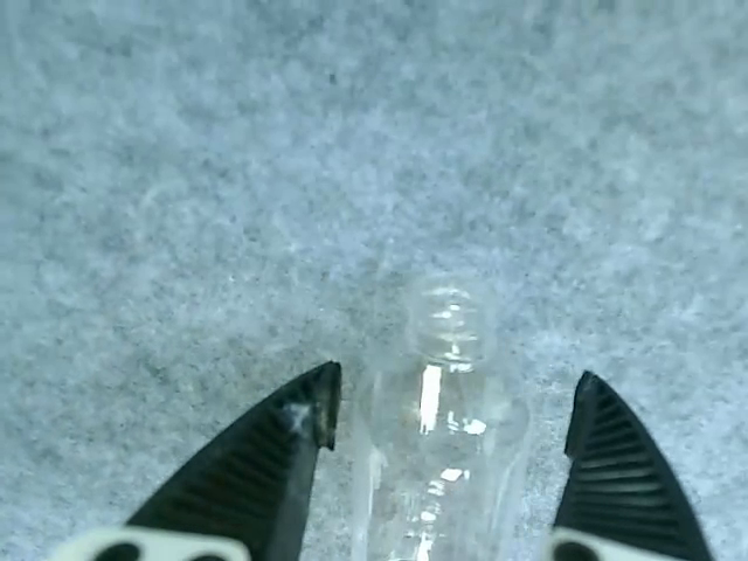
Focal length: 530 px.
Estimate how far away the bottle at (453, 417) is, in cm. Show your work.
Real size ≈ 4.8 cm
Edge pixels: (353, 416), (529, 418)
Apparent size = √((529 - 353)² + (418 - 416)²) = 176 px
Depth = focal length × real size / apparent size = 530 × 4.8 / 176 = 14.5 cm
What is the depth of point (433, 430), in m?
0.141
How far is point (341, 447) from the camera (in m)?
0.149
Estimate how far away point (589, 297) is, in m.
0.130
